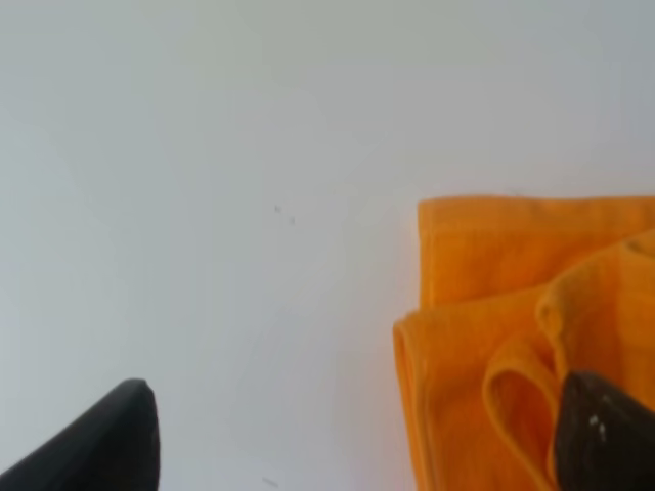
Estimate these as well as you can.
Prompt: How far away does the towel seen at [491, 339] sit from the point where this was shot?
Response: From the viewpoint of this photo, the towel seen at [491, 339] is 24.6 cm away.

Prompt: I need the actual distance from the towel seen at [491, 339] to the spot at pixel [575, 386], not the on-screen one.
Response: The actual distance between the towel seen at [491, 339] and the spot at pixel [575, 386] is close to 13.5 cm.

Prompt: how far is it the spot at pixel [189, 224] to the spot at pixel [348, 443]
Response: The estimated distance from the spot at pixel [348, 443] to the spot at pixel [189, 224] is 12.0 cm.

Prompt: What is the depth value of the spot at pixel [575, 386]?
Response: The spot at pixel [575, 386] is at a depth of 11.3 cm.

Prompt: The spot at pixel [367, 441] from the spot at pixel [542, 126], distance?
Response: The estimated distance from the spot at pixel [542, 126] to the spot at pixel [367, 441] is 17.3 cm.

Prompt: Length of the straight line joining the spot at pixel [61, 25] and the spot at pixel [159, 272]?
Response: The Euclidean distance from the spot at pixel [61, 25] to the spot at pixel [159, 272] measures 11.7 cm.

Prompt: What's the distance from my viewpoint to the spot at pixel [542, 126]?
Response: The camera is separated from the spot at pixel [542, 126] by 30.8 cm.

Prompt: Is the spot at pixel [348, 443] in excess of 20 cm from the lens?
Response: yes

